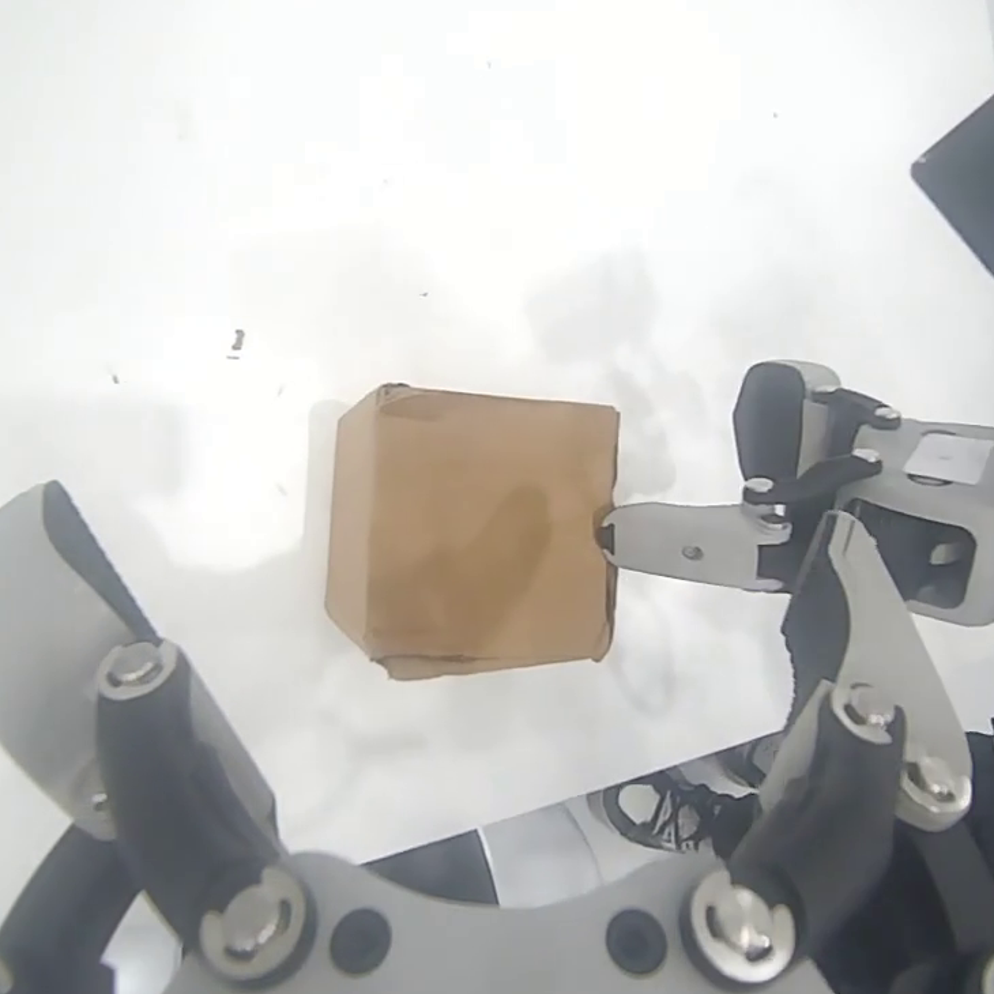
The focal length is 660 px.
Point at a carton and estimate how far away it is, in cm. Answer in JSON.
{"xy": [473, 530], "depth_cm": 19.3}
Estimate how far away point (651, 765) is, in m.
0.320
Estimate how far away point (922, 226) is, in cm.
40.6
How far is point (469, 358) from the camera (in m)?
0.283
